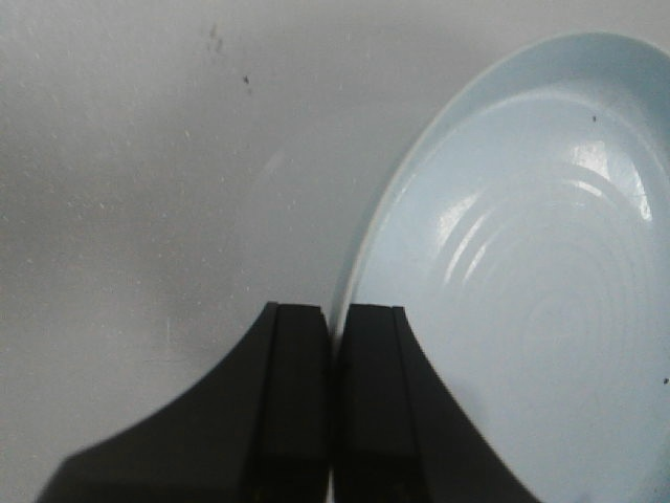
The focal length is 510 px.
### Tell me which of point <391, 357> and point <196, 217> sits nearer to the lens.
point <391, 357>

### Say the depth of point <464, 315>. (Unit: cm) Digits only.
15.2

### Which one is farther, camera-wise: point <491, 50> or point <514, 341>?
point <491, 50>

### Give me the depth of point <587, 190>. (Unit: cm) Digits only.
16.5

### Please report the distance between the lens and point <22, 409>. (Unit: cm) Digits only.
16.7

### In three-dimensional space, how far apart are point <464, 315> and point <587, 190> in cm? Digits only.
5.9

